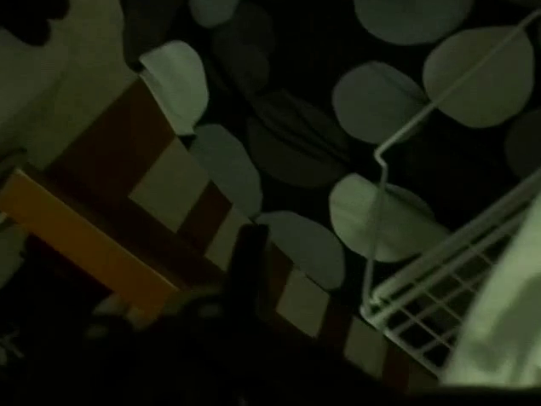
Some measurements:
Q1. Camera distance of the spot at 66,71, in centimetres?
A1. 165.4 centimetres.

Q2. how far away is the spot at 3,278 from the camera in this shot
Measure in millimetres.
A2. 2027 millimetres.

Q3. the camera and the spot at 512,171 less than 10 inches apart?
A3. Nope.

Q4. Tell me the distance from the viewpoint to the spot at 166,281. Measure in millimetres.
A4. 596 millimetres.

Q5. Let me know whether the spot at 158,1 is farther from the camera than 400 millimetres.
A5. Yep.

